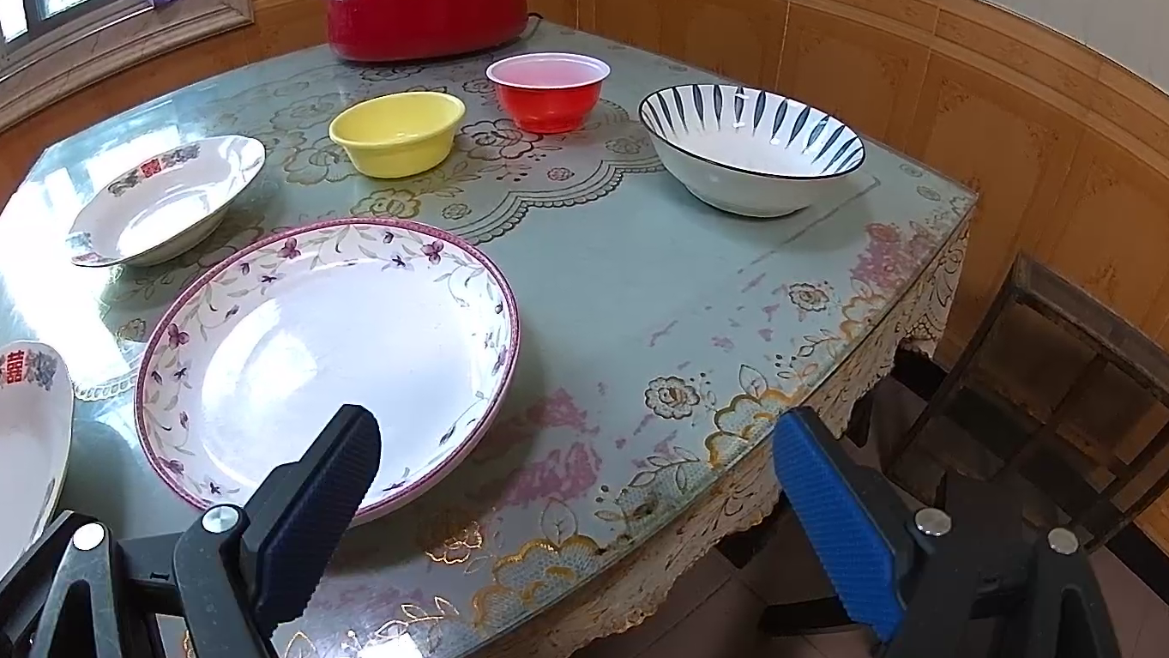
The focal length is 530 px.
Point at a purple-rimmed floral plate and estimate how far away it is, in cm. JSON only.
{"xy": [330, 355], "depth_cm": 25.4}
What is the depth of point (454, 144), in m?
0.472
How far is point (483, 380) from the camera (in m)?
0.238
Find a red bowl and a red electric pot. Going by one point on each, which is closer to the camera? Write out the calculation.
Red bowl: pixel (551, 91), depth ≈ 44.7 cm
Red electric pot: pixel (429, 8), depth ≈ 64.8 cm
Depths: 44.7 < 64.8
Answer: red bowl
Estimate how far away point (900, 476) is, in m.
1.011
